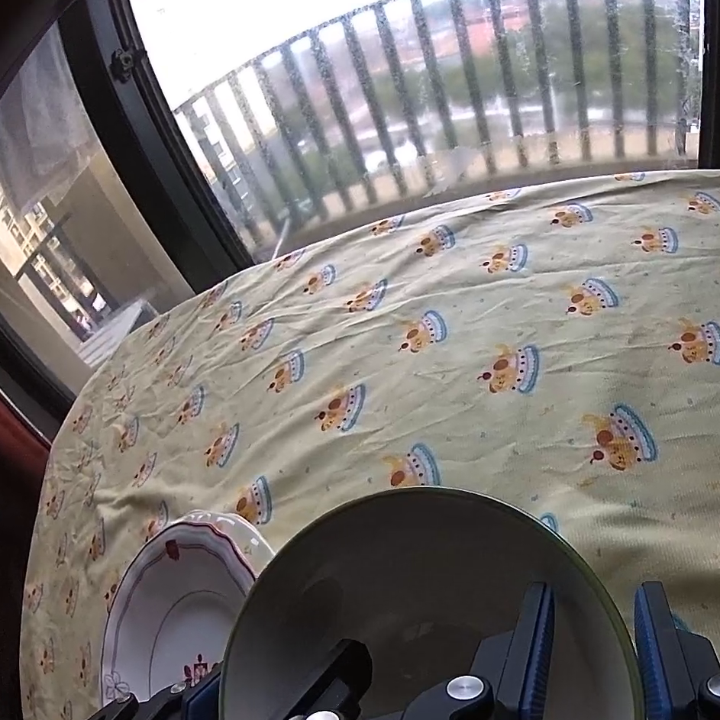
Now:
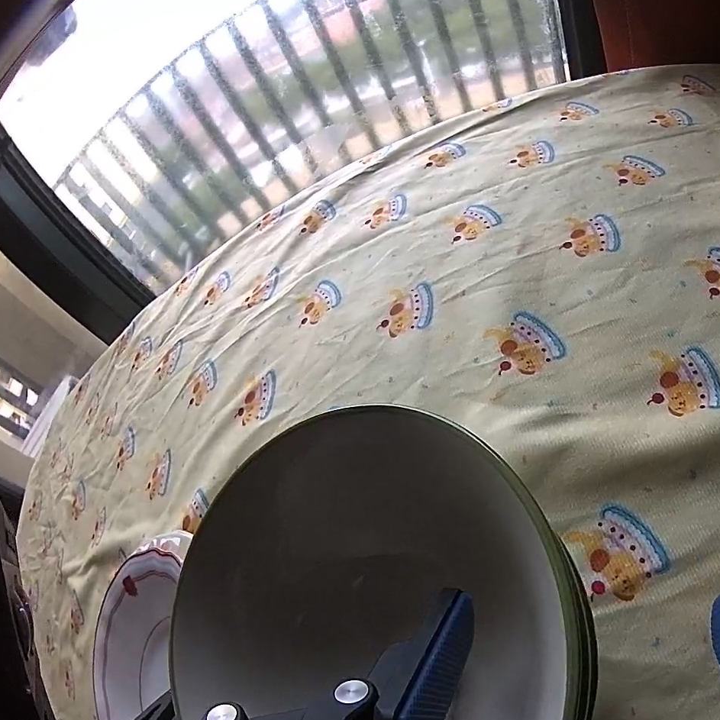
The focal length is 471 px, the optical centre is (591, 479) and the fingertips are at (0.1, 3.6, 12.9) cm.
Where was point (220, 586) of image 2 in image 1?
[287, 606]
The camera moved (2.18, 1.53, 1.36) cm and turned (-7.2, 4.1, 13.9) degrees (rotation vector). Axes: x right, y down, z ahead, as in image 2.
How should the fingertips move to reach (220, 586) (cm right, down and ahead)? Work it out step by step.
Match in image 1: (287, 606)
Lens distortion: too large to triangulate
Depth by eye ≈ 11.8 cm
Right of the camera ≈ -12.4 cm
Down from the camera ≈ 3.6 cm
Offset = (right, down, depth) - fingertips = (-12.4, 3.6, 11.8) - (0.1, 3.6, 12.9) = (-12.5, 0.0, -1.1) cm
Between the fingers? no
